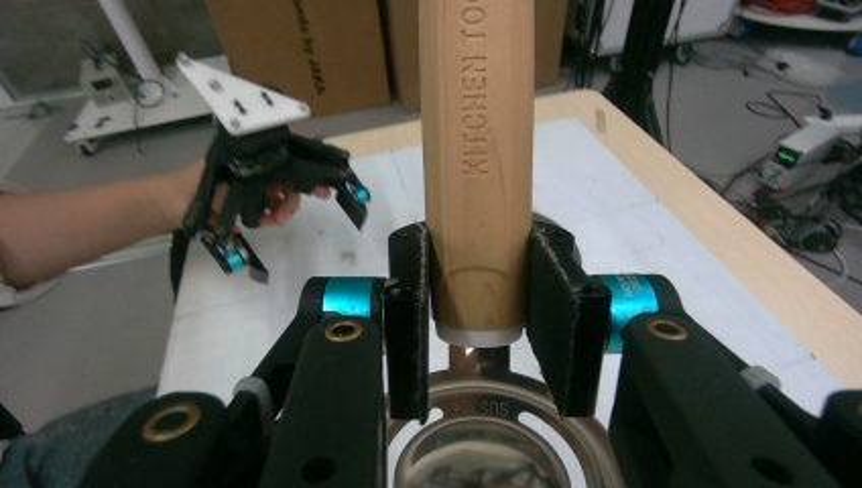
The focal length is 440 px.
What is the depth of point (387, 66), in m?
1.998
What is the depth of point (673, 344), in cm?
6.4
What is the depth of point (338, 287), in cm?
8.5
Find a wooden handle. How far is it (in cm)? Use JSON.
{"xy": [476, 53], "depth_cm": 9.1}
